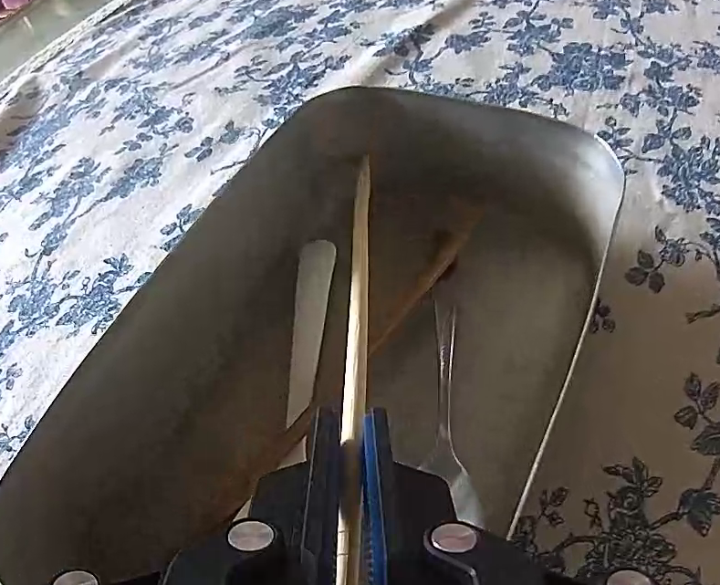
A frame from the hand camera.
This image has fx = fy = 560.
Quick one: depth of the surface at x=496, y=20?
approximately 345 mm
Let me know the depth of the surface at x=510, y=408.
approximately 177 mm
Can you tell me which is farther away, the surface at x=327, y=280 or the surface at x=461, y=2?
the surface at x=461, y=2
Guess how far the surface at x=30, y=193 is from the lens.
approximately 304 mm
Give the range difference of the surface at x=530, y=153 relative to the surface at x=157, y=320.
approximately 26 mm
